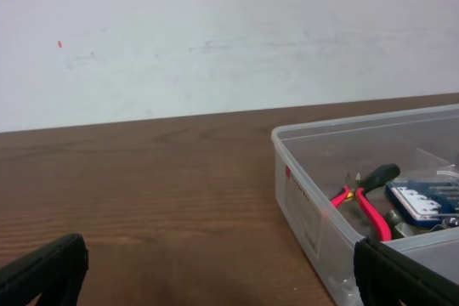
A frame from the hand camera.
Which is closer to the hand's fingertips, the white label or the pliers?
The white label
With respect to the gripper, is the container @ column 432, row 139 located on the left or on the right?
Right
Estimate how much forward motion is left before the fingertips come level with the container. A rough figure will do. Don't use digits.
Twenty-nine centimetres
